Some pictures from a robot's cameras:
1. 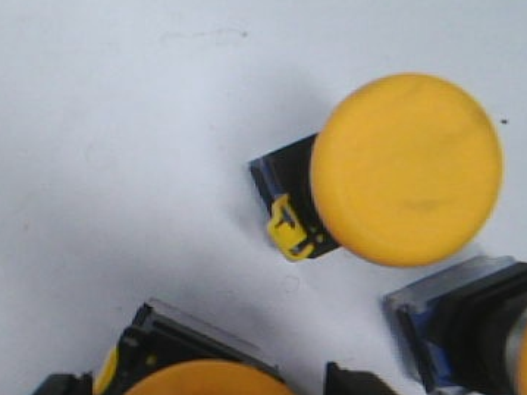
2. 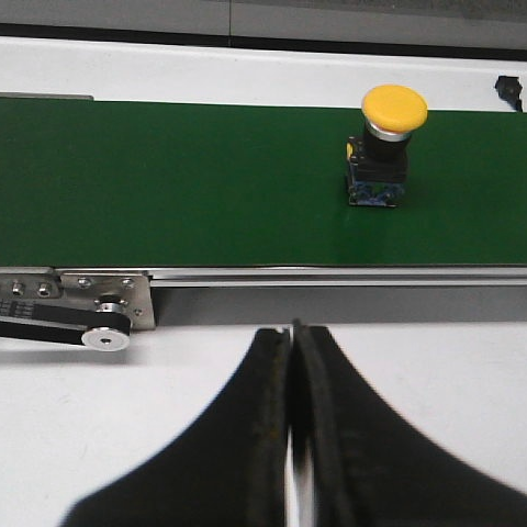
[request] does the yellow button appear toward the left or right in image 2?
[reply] right
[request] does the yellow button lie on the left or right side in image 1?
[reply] right
